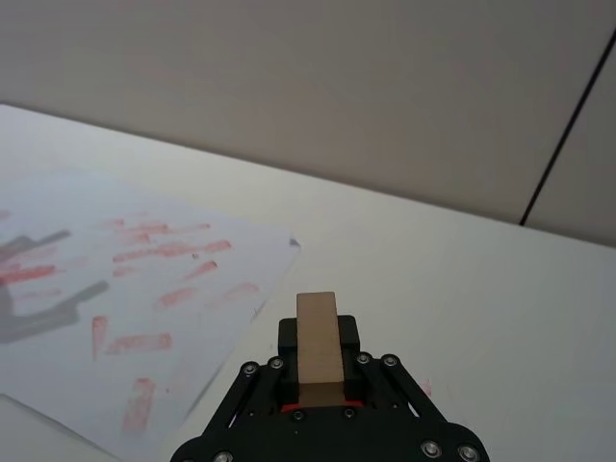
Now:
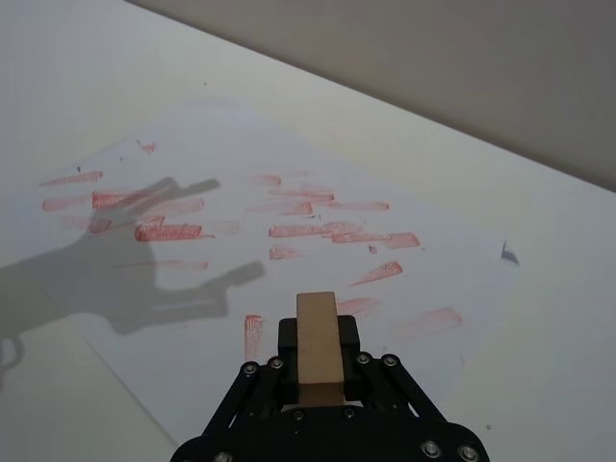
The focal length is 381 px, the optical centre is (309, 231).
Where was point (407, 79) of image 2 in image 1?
[224, 135]
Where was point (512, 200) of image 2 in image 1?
[299, 207]
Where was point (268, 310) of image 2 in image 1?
[111, 311]
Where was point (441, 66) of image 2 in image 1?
[243, 123]
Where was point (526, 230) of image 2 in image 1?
[307, 224]
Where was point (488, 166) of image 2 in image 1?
[286, 188]
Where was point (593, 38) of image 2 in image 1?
[322, 96]
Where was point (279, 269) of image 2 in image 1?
[121, 283]
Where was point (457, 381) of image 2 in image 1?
[253, 326]
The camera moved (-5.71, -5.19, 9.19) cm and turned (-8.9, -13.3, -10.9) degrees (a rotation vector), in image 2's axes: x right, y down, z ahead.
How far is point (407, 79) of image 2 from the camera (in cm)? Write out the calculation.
Same point in image 1: (224, 135)
Lens distortion: small
Corrected for the turn = (224, 135) rotated by (8.9, 13.3, 10.9) degrees = (337, 65)
Parallax in x = 337 - 407 = -70 px
Pixels from centre = 337 - 309 = 28 px
Depth = (focal length * move right - pixels from centre * move ahead) / parallax = (381 * (-5.71) - 28 * 9.19) / (-70) = (-2175.51 - 257.32) / (-70) = -2432.83 / (-70) = 34.8 cm
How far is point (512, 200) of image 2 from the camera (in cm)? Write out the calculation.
Same point in image 1: (299, 207)
Lens distortion: small
Corrected for the turn = (299, 207) rotated by (8.9, 13.3, 10.9) degrees = (400, 152)
Parallax in x = 400 - 512 = -112 px
Pixels from centre = 400 - 309 = 91 px
Depth = (focal length * move right - pixels from centre * move ahead) / parallax = (381 * (-5.71) - 91 * 9.19) / (-112) = (-2175.51 - 836.29) / (-112) = -3011.8 / (-112) = 26.9 cm
